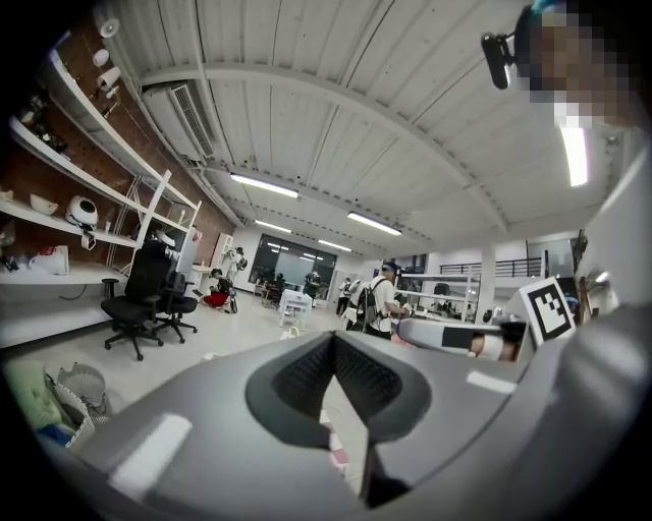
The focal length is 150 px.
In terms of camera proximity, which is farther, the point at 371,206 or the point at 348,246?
the point at 348,246

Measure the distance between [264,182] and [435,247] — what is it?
13.610 feet

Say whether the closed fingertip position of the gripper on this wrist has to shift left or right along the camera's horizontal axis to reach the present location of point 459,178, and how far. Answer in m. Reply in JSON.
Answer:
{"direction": "right", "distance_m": 1.491}

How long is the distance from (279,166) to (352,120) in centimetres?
147.8

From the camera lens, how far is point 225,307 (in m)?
3.05

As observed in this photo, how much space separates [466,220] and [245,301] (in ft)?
18.95

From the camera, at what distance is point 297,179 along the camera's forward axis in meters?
2.59

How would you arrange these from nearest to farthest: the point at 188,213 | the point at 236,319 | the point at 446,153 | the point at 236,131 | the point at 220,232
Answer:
1. the point at 446,153
2. the point at 236,131
3. the point at 188,213
4. the point at 236,319
5. the point at 220,232

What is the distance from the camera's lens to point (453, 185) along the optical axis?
167.1 cm

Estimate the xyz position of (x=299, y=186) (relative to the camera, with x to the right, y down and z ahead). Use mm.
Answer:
(-551, -1326, 2686)

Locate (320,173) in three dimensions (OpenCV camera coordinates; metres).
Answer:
(-0.132, -1.373, 2.312)

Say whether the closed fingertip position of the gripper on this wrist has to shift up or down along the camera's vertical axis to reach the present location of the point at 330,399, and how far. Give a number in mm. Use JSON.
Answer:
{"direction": "down", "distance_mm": 1470}

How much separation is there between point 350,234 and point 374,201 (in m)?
2.04

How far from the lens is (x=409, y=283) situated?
11.862 feet

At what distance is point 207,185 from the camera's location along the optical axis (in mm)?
2467

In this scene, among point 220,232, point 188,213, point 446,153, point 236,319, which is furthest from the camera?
point 220,232

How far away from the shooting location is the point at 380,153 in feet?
5.37

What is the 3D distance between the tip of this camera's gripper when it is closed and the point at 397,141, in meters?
2.02

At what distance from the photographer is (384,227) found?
2850mm

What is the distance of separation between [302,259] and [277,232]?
1.30 m

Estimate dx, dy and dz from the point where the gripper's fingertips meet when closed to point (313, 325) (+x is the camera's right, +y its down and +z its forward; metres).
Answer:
(-0.403, 1.709, 3.655)

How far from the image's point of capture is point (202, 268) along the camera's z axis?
3.27m

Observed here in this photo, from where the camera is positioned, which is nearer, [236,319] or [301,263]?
[236,319]

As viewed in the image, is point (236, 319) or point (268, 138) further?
point (236, 319)

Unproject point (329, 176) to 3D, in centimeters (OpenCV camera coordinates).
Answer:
(1.7, -133.2, 234.2)

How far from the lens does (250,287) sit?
518.7 cm

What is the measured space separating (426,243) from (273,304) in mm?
4875
